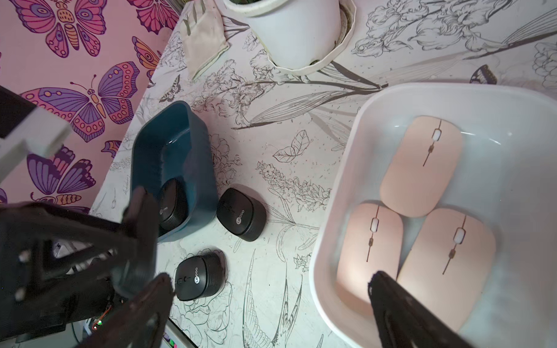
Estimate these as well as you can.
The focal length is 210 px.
<question>Could you estimate how far the spot at (75, 41) is from the camera? In millimeters, please. No need to be exact.</question>
<answer>505 millimetres</answer>
<question>If you stretched a string from the spot at (75, 41) straight to the spot at (175, 104), how long would it be? In millimeters, please. No need to be exact.</question>
<answer>391 millimetres</answer>
<question>How far apart, point to point, are the spot at (349, 29) and the spot at (434, 287)? In millimeters, please. No need to be exact.</question>
<answer>358 millimetres</answer>
